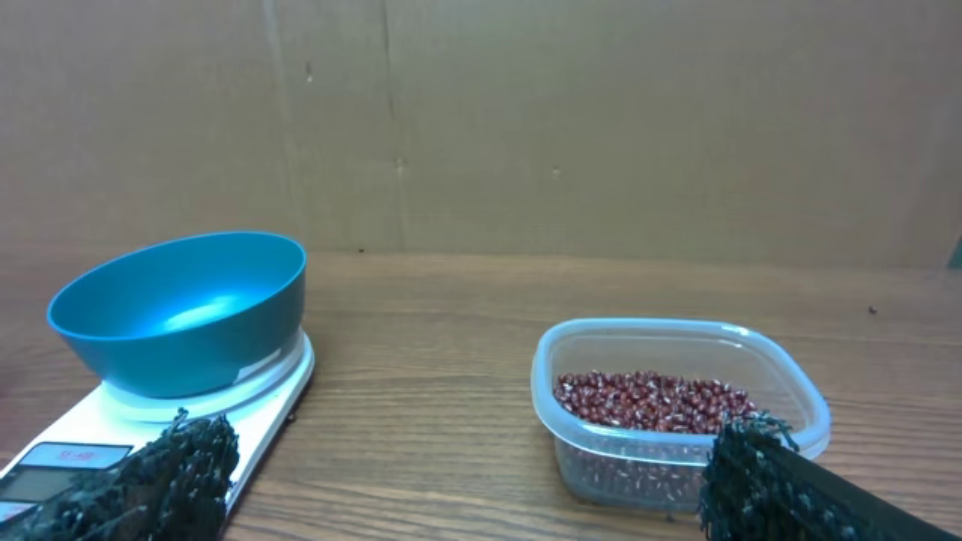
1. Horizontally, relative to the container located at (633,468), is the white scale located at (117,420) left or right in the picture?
Left.
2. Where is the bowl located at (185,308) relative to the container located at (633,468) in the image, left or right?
Left.
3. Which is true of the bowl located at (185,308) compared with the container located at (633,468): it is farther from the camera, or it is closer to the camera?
Farther.
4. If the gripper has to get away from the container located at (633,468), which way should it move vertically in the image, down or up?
Up.
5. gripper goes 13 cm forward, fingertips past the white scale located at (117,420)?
No.
